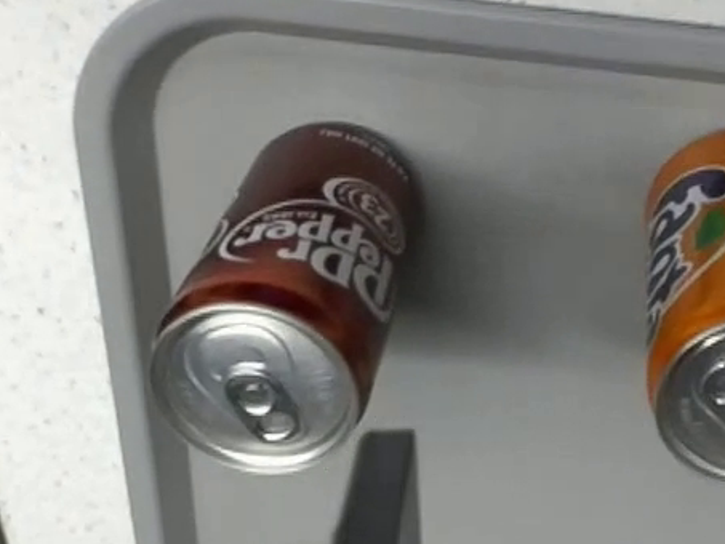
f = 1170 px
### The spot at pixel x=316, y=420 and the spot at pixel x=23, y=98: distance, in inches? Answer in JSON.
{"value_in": 7}

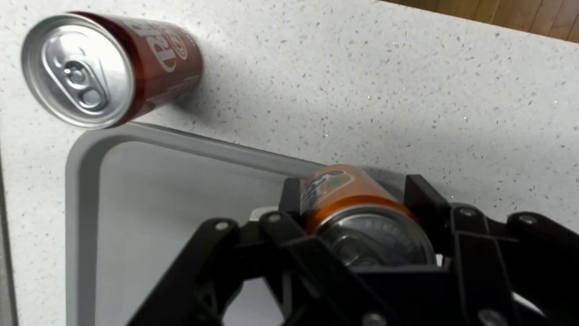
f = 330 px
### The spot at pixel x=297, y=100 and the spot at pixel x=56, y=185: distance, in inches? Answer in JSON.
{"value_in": 9}

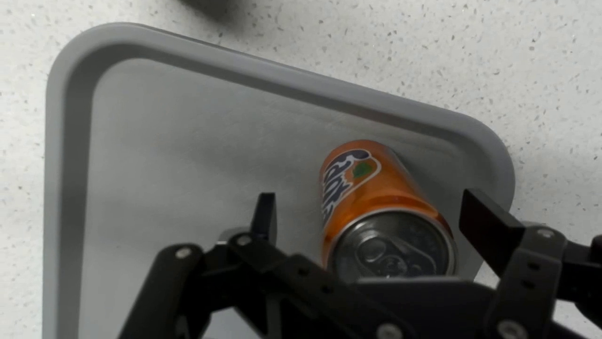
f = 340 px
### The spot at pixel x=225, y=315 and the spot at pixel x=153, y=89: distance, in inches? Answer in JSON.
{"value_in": 7}

